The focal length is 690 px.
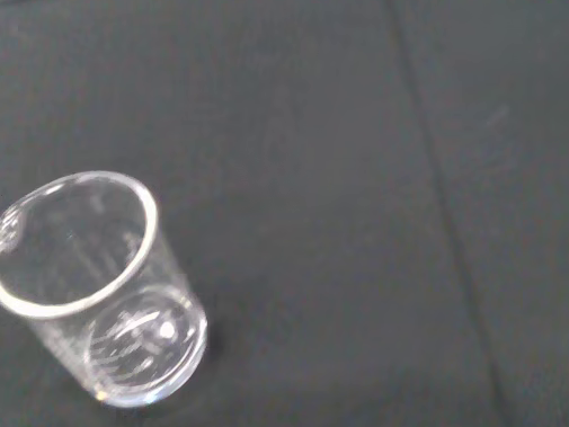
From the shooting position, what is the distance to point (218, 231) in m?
0.383

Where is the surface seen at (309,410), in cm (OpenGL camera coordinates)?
(1.1, -9.0, -31.6)

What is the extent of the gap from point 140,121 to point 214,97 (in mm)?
50

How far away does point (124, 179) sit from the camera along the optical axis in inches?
11.32

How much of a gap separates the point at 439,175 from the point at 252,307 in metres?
0.129

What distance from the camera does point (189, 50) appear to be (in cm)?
47.9

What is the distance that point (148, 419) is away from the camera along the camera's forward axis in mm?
325

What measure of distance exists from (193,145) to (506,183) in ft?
0.612

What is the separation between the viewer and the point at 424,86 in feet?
1.397

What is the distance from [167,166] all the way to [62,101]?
4.02 inches

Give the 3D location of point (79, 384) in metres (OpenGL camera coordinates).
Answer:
(-0.099, -0.083, -0.341)

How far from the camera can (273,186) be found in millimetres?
396

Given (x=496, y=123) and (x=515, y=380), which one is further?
(x=496, y=123)

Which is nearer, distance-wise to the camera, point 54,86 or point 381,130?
point 381,130

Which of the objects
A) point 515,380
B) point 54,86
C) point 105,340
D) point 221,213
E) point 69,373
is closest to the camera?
point 105,340

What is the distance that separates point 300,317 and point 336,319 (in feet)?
0.060

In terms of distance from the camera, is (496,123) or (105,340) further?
(496,123)

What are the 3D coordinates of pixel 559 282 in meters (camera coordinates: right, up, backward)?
(0.134, -0.034, -0.335)

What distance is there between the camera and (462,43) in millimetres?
443

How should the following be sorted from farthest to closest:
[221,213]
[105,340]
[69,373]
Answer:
[221,213] > [69,373] > [105,340]

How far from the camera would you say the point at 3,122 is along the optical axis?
46.3 centimetres

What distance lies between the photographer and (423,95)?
421 millimetres
